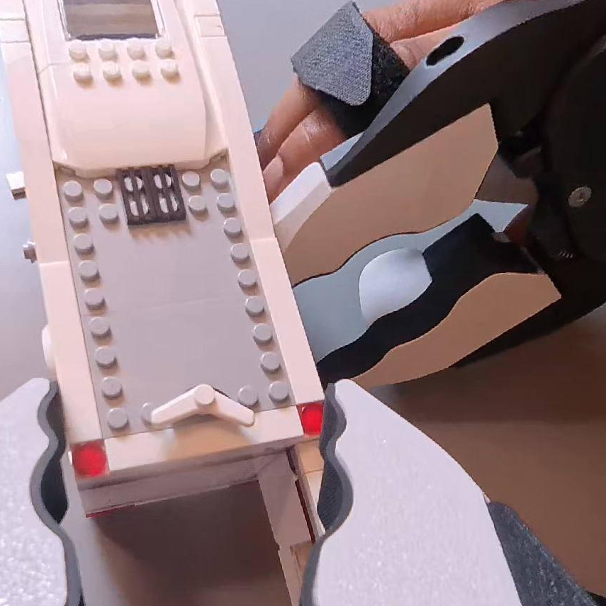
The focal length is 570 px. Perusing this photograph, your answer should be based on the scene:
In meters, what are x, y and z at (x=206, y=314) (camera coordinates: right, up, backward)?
(-0.025, -0.004, -0.146)

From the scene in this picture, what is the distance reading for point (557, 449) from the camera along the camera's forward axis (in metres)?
0.26

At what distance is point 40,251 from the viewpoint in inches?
5.50

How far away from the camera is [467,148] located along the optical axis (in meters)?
0.17

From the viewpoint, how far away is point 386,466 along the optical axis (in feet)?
0.33

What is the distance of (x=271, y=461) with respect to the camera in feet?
0.49

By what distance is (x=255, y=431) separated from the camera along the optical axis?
134 mm

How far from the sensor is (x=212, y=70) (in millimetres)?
179

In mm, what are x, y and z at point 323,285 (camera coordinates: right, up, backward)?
(7, 4, -260)

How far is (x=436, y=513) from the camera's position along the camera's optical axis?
89 millimetres

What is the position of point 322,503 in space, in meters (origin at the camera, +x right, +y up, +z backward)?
(0.004, -0.038, -0.103)

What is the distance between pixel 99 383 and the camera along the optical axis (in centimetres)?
12.8
